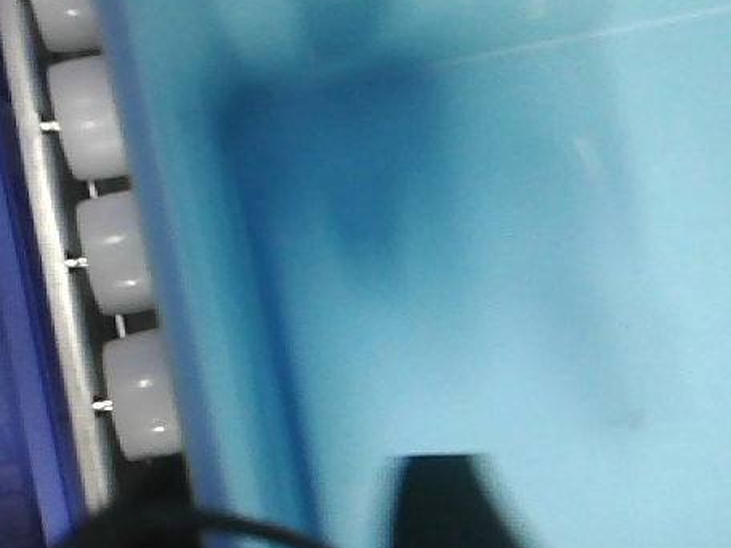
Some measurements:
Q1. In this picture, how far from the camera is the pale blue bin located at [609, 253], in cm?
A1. The camera is 20.7 centimetres from the pale blue bin located at [609, 253].

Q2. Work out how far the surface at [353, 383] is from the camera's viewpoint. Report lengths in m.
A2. Depth: 0.206 metres.

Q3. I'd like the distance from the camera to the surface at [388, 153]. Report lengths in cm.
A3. It's 21.1 centimetres away.

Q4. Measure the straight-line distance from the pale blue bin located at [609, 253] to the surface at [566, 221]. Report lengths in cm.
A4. Looks like 1.3 centimetres.

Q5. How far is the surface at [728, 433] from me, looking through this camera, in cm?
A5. I'd say 21.3 centimetres.

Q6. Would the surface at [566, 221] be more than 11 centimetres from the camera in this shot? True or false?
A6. true

